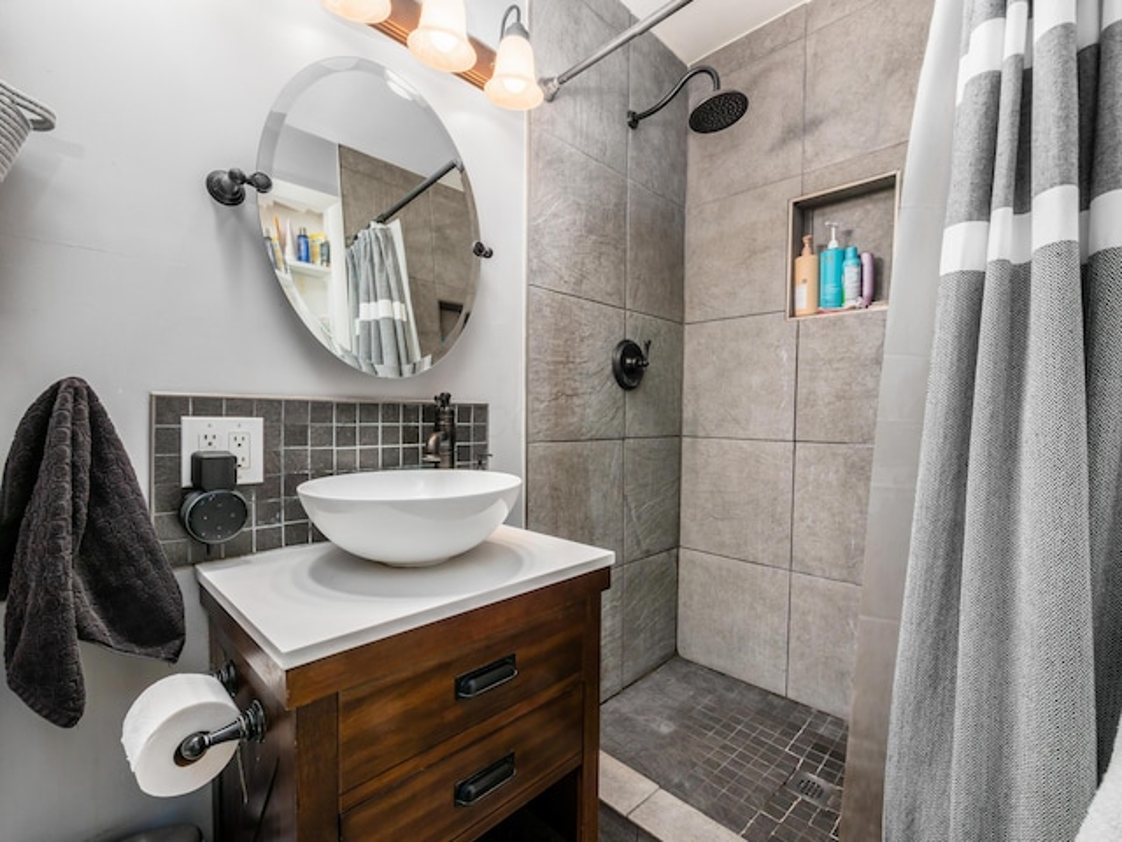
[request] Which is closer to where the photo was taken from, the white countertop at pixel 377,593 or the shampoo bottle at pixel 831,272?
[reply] white countertop
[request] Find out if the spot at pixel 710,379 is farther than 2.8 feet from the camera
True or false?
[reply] true
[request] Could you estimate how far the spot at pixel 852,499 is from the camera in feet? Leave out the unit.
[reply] 4.8
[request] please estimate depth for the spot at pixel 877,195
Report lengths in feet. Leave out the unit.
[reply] 4.9
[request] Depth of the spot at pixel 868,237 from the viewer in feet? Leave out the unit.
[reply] 4.9
